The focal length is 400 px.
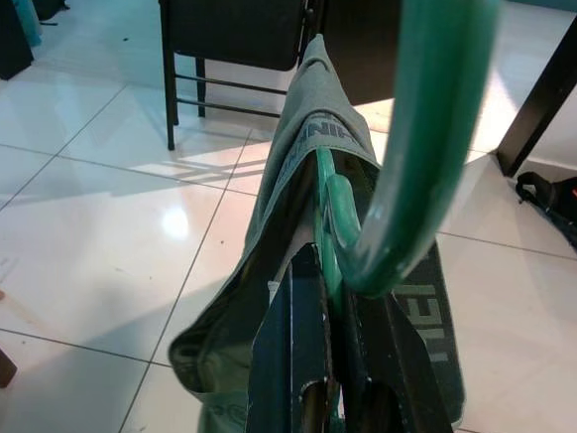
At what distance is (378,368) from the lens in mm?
65

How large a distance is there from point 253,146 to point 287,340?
1273 millimetres

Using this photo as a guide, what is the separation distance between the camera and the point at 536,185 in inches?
48.57

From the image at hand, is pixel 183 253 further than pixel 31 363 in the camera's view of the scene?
Yes

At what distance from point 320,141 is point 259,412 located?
0.089 metres

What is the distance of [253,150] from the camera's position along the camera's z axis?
1.301 metres

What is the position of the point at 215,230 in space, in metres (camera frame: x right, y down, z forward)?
(-0.189, 0.037, 1.051)

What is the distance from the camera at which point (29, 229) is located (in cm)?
98.9

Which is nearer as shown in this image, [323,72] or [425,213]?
[425,213]

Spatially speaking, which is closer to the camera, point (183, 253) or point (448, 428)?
point (448, 428)

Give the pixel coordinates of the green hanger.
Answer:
[426,139]

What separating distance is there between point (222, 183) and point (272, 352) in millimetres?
1129

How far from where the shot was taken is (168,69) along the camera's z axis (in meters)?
1.104

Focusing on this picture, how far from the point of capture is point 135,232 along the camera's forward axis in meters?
1.018

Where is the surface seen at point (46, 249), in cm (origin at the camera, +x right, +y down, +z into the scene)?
(-57.1, 7.8, 95.6)

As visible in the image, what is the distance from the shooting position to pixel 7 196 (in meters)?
1.049

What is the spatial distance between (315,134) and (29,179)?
120.0cm

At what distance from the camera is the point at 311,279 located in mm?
80
